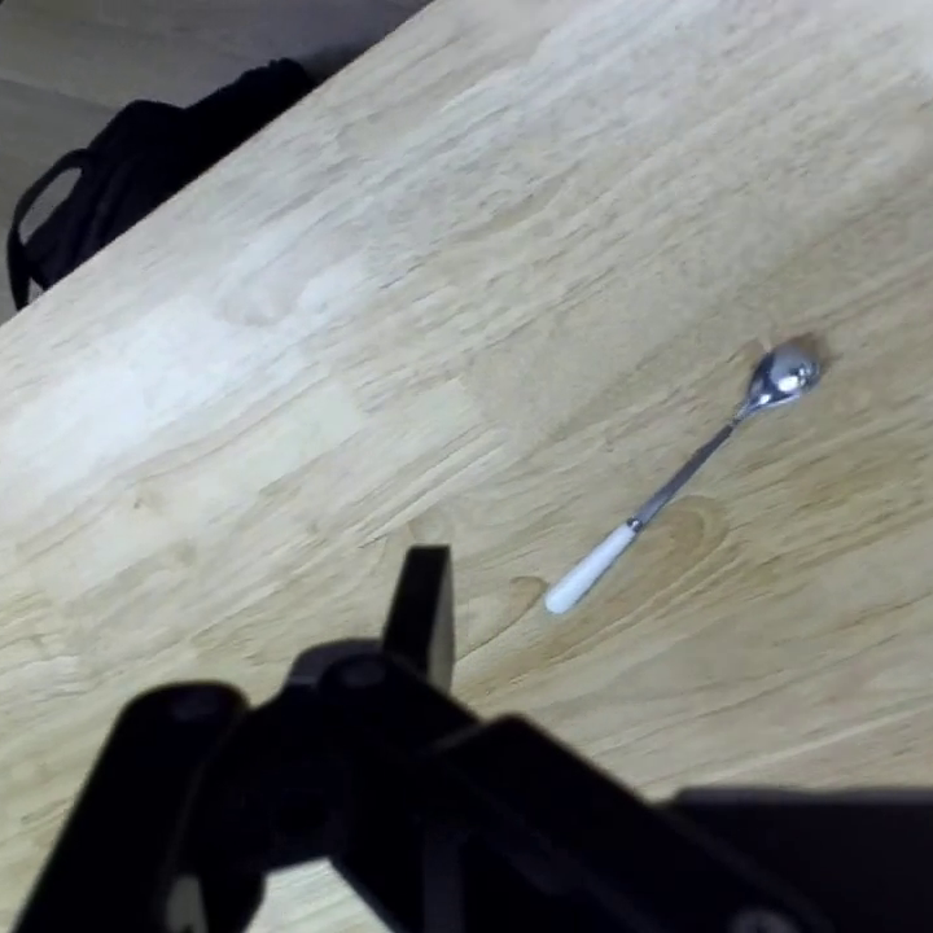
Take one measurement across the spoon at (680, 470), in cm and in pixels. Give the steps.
Actual size: about 16.7 cm
Endpoints: (548, 591), (808, 353)
Apparent size = sqrt((808 - 548)^2 + (591 - 353)^2) = 352 px
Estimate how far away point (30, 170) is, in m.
1.208
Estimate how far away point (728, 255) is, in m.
0.406
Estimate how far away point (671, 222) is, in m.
0.406
